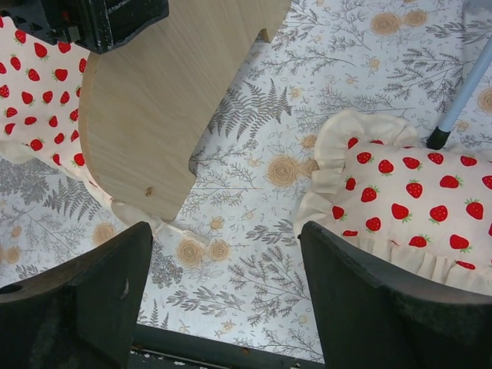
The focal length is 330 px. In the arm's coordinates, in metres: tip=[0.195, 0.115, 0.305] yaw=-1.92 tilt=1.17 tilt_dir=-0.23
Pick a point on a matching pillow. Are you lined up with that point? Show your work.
Matching pillow: pixel (445, 211)
Going straight down, the gripper lands at: (291, 264)
Offset right in the image ≈ 0.167 m
Offset up in the image ≈ 0.047 m
Image right, in the arm's axes = (cos(yaw), sin(yaw)) = (cos(-1.92), sin(-1.92)) = (-0.342, -0.940)
Image up, in the arm's axes = (-sin(yaw), cos(yaw)) = (0.940, -0.342)
Move = offset right · image right + offset up · image up = 0.167 · (-0.342, -0.940) + 0.047 · (0.940, -0.342) = (-0.013, -0.173) m
New position = tip + move = (0.195, 0.115) + (-0.013, -0.173) = (0.182, -0.058) m
Distance to move = √((-0.013)² + (-0.173)²) = 0.173 m
Lined up (within 0.02 m)? 0.173 ≥ 0.02, so no
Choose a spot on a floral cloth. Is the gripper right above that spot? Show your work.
Floral cloth: pixel (364, 59)
Going straight down, the gripper lands at: (291, 264)
Offset right in the image ≈ 0.120 m
Offset up in the image ≈ 0.285 m
Image right, in the arm's axes = (cos(yaw), sin(yaw)) = (cos(-1.92), sin(-1.92)) = (-0.342, -0.940)
Image up, in the arm's axes = (-sin(yaw), cos(yaw)) = (0.940, -0.342)
Move = offset right · image right + offset up · image up = 0.120 · (-0.342, -0.940) + 0.285 · (0.940, -0.342) = (0.227, -0.210) m
New position = tip + move = (0.195, 0.115) + (0.227, -0.210) = (0.422, -0.095) m
Distance to move = √(0.227² + (-0.210)²) = 0.309 m
Lined up (within 0.02 m)? 0.309 ≥ 0.02, so no
